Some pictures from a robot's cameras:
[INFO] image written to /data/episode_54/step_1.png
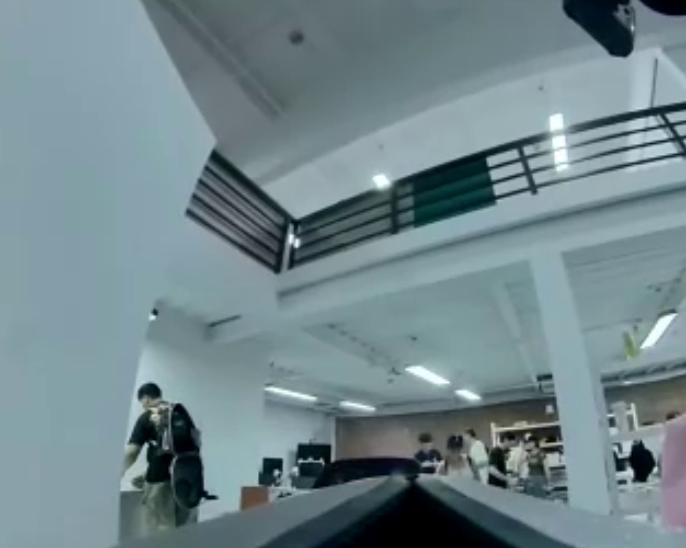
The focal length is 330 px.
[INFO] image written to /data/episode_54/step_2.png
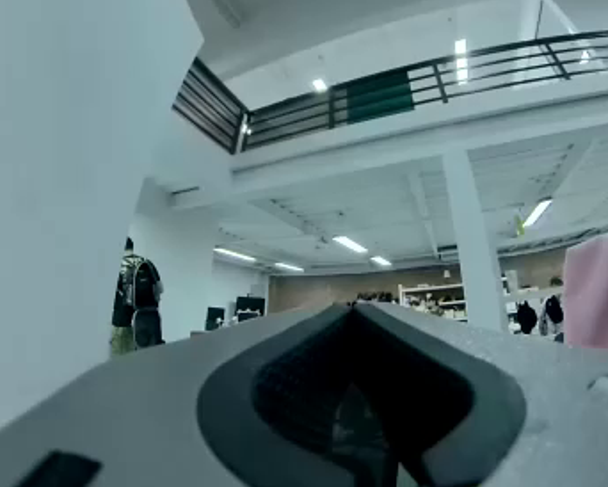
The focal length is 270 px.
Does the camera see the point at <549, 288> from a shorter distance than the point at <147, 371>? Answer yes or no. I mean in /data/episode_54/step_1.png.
yes
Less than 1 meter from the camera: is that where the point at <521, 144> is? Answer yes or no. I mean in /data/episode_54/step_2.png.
no
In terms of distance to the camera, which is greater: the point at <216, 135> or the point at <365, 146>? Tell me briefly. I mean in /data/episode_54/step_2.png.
The point at <216, 135>, it's more distant.
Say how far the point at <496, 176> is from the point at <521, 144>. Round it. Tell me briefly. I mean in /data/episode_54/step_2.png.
Just about 1.2 meters.
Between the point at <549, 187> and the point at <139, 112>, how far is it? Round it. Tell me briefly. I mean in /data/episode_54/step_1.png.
Straight line: 2.8 meters.
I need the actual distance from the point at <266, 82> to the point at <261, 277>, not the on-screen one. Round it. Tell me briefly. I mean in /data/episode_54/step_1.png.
roughly 3.3 meters
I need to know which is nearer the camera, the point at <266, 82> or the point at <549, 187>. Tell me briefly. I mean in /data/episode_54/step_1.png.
Should be the point at <549, 187>.
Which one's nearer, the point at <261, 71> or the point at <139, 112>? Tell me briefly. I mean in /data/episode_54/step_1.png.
Should be the point at <139, 112>.
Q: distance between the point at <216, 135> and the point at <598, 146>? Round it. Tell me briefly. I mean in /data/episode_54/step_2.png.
4.5 meters
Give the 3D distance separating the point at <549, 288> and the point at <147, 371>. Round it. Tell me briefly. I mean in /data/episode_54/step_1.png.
About 3.7 meters, straight-line.
